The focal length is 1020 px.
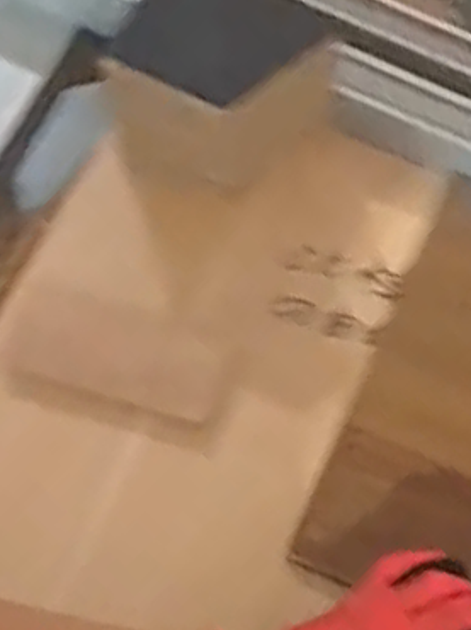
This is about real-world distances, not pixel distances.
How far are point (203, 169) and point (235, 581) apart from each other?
0.895 feet

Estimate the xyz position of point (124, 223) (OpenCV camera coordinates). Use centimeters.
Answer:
(-7.9, -6.4, 75.1)

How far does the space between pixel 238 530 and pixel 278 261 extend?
0.675ft

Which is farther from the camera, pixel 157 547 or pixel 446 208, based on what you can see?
pixel 446 208

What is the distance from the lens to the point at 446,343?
72.6 centimetres

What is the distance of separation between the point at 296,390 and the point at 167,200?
174 mm

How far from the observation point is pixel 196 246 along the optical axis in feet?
2.478

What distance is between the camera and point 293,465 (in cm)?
68.0

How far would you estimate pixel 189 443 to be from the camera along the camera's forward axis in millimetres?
692

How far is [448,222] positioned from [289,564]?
0.288 meters

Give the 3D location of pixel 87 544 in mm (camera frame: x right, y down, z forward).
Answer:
(-97, 149, 657)

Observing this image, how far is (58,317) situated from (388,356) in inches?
9.18

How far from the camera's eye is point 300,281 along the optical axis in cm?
74.8

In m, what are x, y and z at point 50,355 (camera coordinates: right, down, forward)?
(-0.127, 0.028, 0.708)

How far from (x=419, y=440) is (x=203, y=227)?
22.3 centimetres

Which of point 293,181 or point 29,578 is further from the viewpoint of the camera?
point 293,181

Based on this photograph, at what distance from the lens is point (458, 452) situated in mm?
686

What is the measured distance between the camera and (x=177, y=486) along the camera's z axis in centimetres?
67.8

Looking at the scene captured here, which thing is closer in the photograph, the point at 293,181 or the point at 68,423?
the point at 68,423

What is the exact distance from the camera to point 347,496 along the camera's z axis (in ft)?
2.191

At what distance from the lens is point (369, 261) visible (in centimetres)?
76.4
